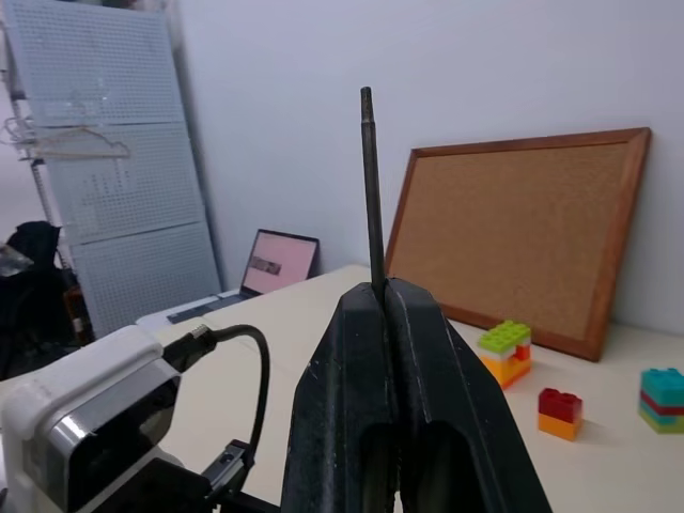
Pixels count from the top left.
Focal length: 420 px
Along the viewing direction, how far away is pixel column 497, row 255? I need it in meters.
The camera is 0.618 meters from pixel column 497, row 255.
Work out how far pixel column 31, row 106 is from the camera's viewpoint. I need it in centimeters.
Its depth is about 118.0 centimeters.
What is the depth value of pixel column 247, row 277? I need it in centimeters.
It's about 126.9 centimeters away.
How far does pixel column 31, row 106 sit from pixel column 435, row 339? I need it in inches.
Close to 58.8 inches.
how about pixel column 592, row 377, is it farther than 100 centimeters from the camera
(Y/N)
N
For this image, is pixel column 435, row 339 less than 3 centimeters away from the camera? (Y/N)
N
